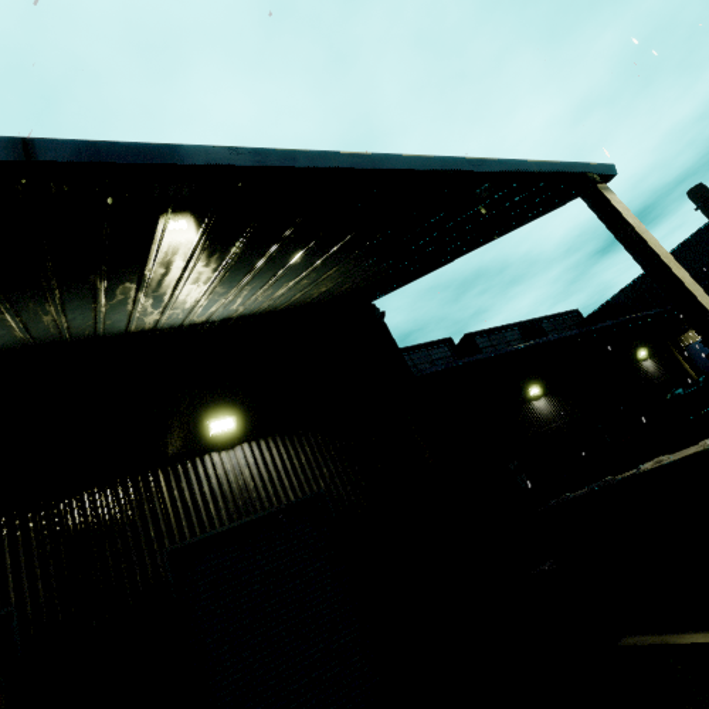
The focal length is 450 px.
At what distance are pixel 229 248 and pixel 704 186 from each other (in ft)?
279

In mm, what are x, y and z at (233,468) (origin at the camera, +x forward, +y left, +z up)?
(8373, 2262, -2121)

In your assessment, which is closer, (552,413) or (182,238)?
(182,238)

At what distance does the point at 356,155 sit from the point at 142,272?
278 centimetres

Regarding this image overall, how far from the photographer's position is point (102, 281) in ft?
16.6

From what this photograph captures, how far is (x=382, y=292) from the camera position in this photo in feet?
34.4

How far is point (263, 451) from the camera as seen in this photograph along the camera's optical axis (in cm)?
876

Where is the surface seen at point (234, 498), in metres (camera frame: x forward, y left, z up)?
(8.10, 2.16, -2.59)

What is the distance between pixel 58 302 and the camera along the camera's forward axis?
5.41 meters

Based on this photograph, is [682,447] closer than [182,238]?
No

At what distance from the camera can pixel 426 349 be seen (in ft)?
80.9

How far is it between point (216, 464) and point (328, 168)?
614 centimetres

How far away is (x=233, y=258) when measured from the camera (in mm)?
5440

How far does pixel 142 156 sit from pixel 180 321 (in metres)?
5.26

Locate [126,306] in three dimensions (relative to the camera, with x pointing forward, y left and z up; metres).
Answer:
(6.34, 3.23, 0.67)

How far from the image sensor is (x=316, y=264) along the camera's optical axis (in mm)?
6644

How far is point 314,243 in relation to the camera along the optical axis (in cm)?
563

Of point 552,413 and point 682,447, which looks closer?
point 682,447

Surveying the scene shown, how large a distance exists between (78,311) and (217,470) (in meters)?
3.73

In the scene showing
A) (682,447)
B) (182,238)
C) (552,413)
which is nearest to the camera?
(182,238)

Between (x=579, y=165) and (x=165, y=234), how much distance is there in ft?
16.8

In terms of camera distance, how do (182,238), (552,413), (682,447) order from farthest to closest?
(552,413)
(682,447)
(182,238)

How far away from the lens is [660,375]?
25.8m
